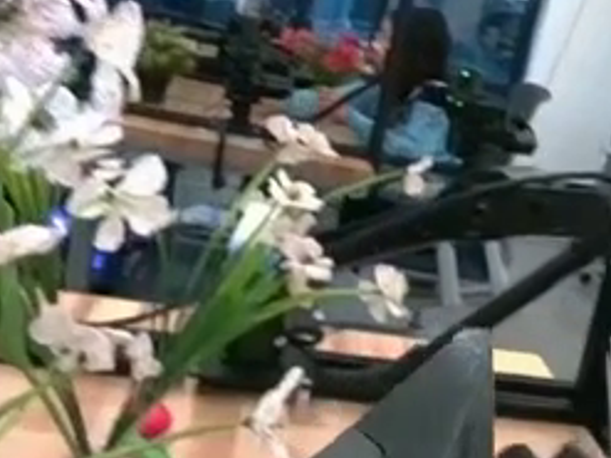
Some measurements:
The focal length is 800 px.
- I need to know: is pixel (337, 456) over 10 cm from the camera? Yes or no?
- No
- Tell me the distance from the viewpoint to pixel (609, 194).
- Approximately 55.8 cm
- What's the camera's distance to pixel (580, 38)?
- Approximately 453.5 cm
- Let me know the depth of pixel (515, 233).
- Approximately 60.2 cm
